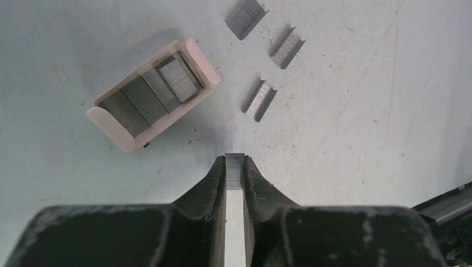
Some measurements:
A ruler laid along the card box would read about 0.065 metres.
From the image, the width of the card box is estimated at 0.034 metres.
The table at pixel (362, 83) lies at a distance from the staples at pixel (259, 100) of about 0.101 metres.
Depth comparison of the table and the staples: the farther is the table.
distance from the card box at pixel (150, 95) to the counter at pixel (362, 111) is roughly 0.177 metres
